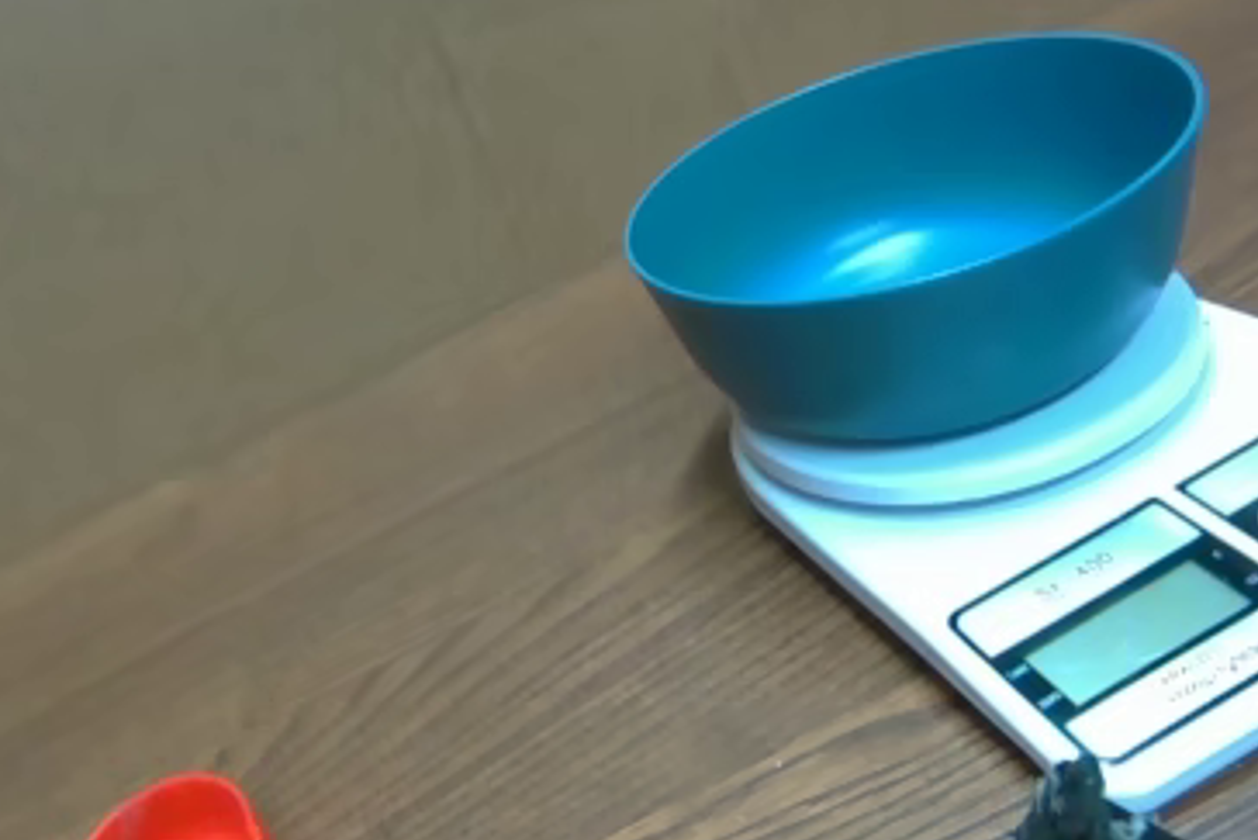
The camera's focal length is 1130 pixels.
To put the white scale at (1162, 558) dead centre, is aiming the camera a bit more to the left the correct fix?
Answer: No.
Which side should I shove the blue bowl at (910, 243) from, right or left, so it slides out of the frame across the more distant side edge?
Answer: Right.
